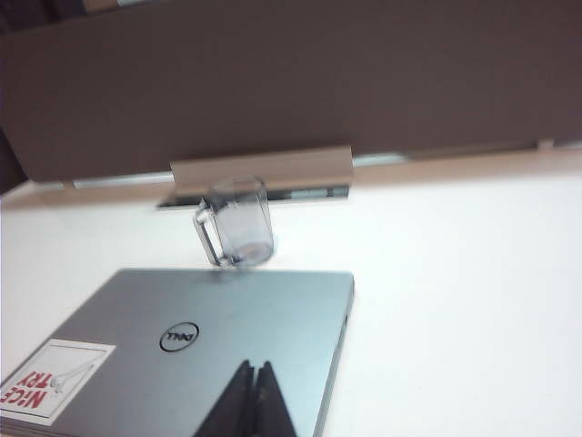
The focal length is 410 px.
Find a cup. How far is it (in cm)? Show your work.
Pixel: (235, 205)
Endpoints: (195, 228), (269, 218)
Apparent span = sqrt((269 - 195)^2 + (228 - 218)^2) = 75 px
Real span: about 9.4 cm
Distance = focal length * real span / apparent span = 410 * 9.4 / 75 = 51.4 cm
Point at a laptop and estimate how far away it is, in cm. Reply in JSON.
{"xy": [144, 360], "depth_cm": 40.2}
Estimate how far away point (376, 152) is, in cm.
75.9
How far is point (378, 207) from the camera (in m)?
0.632
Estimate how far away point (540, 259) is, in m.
0.457
